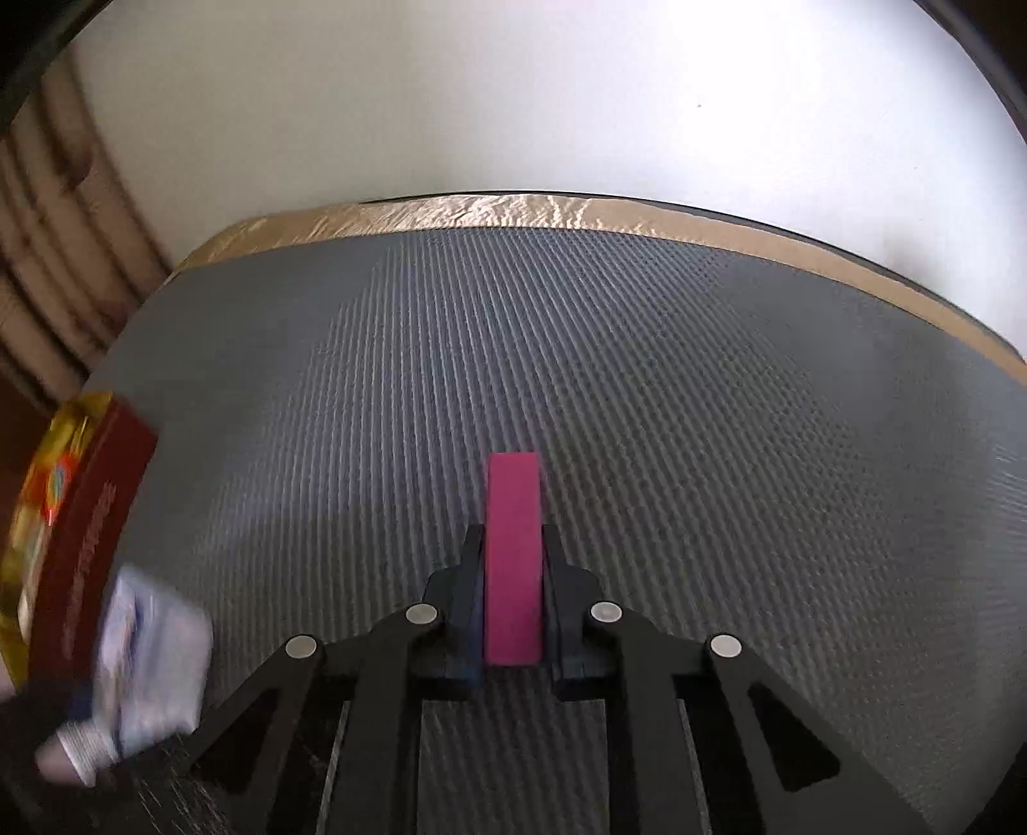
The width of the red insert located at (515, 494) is 15 millimetres.
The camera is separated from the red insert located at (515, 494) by 113 millimetres.
